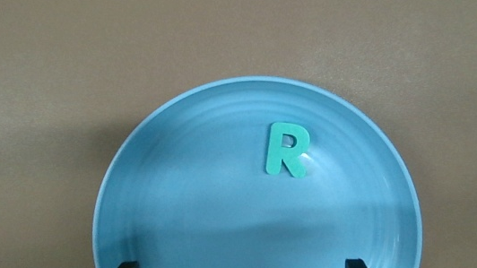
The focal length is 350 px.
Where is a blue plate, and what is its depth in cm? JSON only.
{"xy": [241, 242], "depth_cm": 22.7}
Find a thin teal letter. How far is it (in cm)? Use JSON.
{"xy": [279, 154], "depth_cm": 21.5}
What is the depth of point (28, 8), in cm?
21.9
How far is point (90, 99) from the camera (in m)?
0.224
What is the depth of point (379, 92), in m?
0.226
